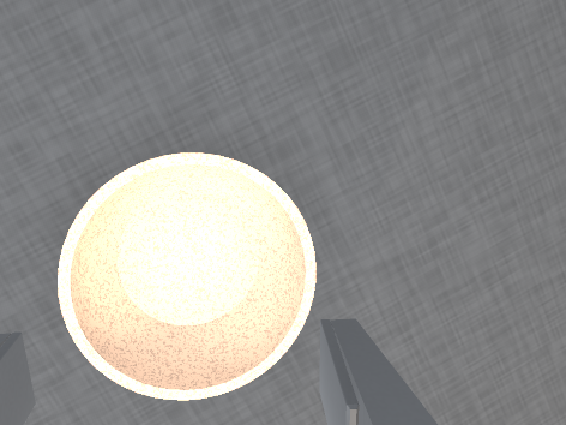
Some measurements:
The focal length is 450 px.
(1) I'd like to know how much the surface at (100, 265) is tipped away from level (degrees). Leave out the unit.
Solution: 53
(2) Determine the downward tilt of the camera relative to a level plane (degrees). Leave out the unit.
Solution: 72
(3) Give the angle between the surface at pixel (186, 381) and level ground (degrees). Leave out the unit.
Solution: 83
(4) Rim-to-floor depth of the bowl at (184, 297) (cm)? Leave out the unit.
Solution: 3.3
